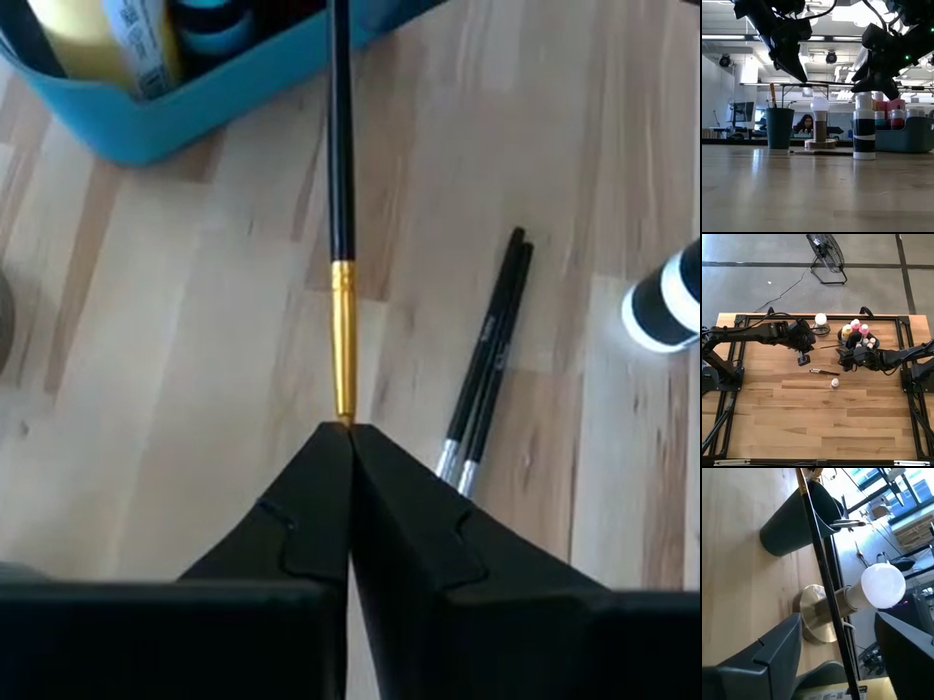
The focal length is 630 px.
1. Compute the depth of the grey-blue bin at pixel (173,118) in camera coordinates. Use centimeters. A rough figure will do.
26 centimeters.
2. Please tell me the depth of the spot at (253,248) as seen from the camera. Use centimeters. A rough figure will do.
29 centimeters.
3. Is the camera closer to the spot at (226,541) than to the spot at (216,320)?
Yes.
